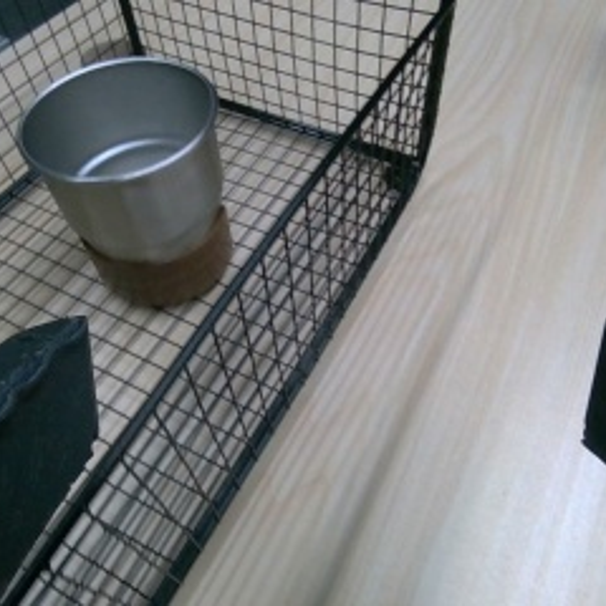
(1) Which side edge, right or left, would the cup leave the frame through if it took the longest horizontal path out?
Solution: right
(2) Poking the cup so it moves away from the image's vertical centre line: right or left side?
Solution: right
